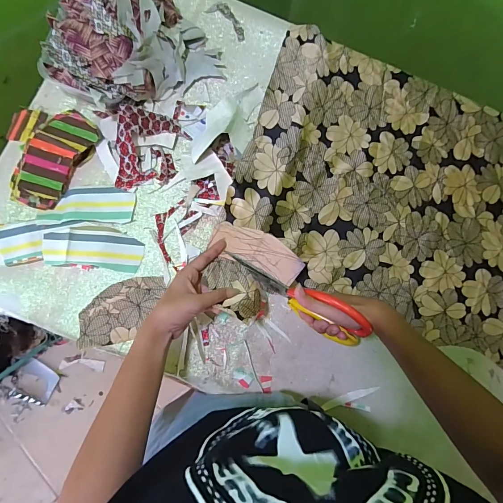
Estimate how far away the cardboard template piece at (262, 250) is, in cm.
47.0
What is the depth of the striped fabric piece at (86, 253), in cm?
47.7
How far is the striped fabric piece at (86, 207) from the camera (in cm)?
49.0
